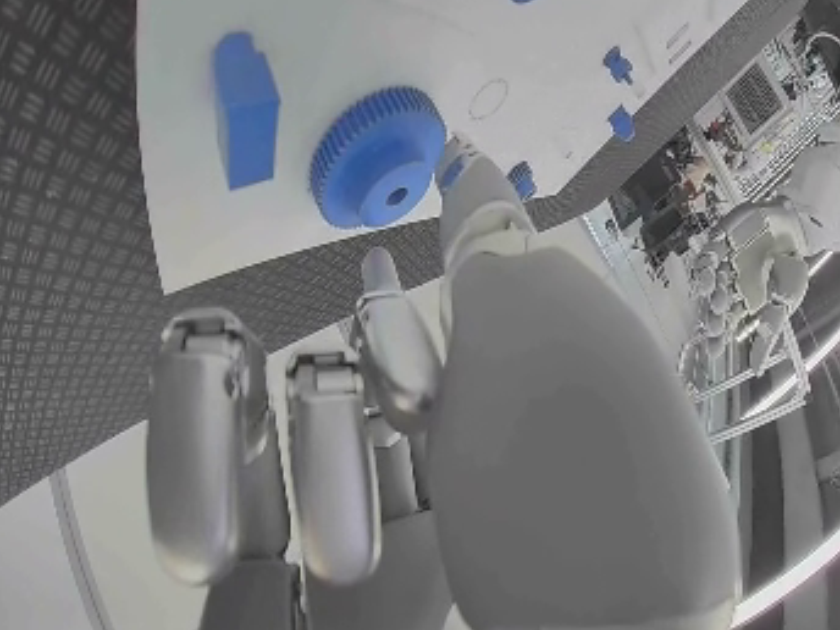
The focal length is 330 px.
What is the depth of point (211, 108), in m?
0.06
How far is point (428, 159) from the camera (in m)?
0.13
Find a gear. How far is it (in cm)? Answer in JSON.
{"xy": [377, 155], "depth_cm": 11.2}
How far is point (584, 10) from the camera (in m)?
0.13
